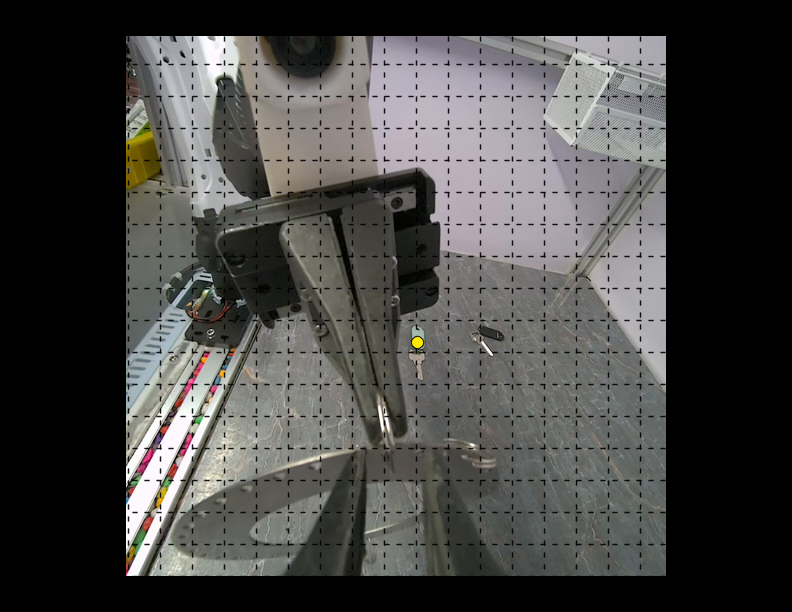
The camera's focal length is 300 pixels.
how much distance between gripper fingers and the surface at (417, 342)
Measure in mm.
Around 406 millimeters, I'd say.

